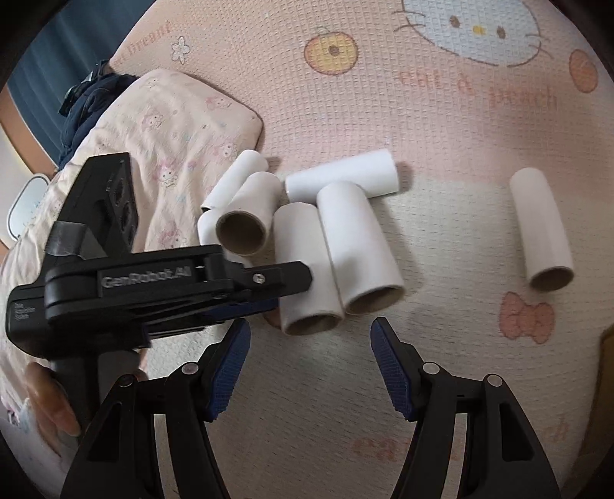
The camera's distance to the point at (405, 314) comes out to 15.7 cm.
Between the point at (439, 299) and the point at (116, 325), the more distant from the lens is the point at (439, 299).
Behind the point at (305, 421), at a greater camera distance, sits the point at (263, 209), by 6.2 cm.
In this image, the depth of the point at (405, 303) is roughly 16.1 cm.
The depth at the point at (272, 437) is 13.6 cm.
